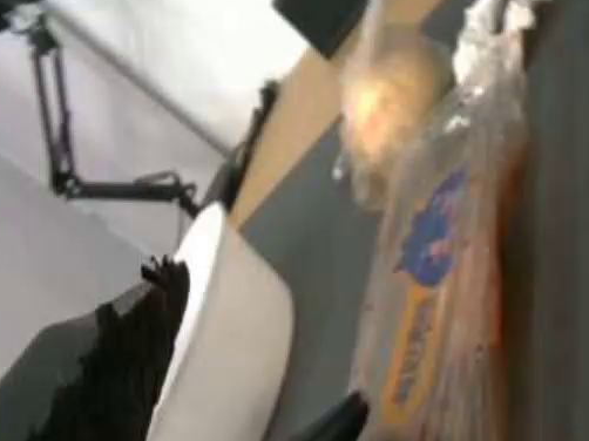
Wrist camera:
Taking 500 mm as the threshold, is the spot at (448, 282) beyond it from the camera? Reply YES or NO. NO
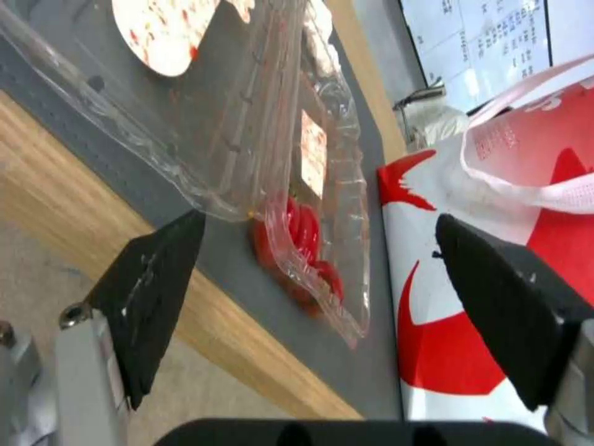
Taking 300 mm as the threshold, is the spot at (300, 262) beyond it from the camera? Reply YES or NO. NO
